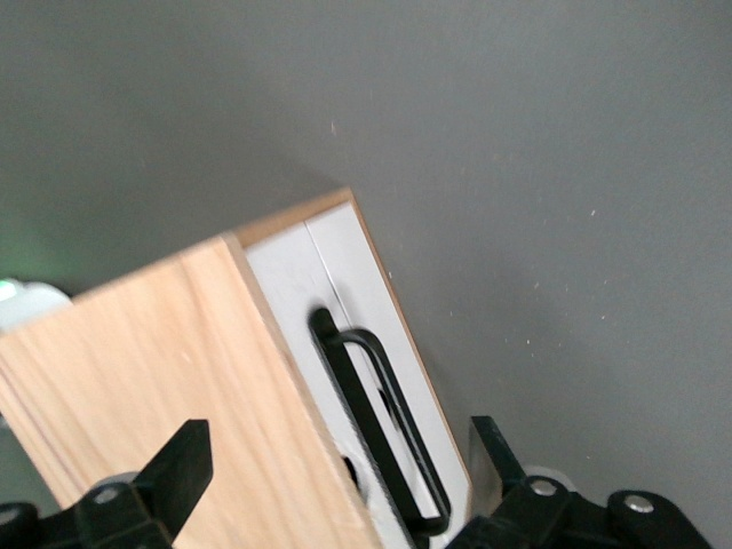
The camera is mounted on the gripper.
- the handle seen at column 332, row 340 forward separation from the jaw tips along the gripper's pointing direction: 13cm
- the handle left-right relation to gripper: left
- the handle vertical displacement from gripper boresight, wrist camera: up by 1cm
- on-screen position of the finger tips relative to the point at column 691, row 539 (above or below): above
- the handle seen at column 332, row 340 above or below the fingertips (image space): above
